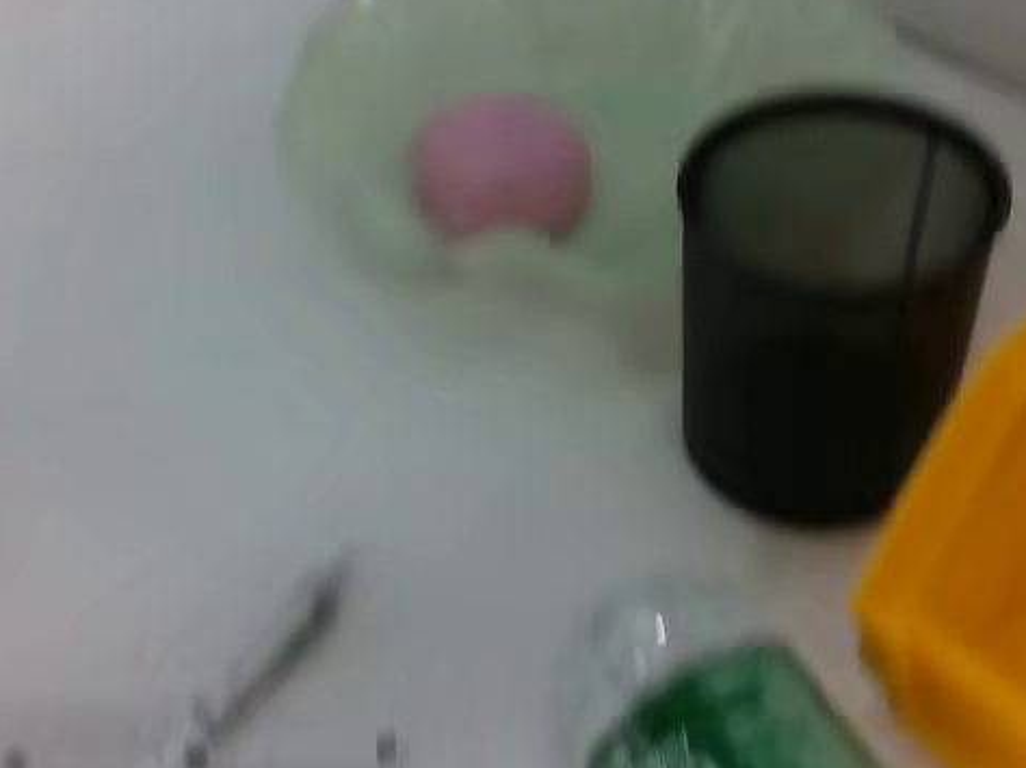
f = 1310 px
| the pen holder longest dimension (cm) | 12.0 |
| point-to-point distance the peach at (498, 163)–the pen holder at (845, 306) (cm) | 16.7 |
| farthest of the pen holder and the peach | peach |
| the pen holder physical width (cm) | 7.5 |
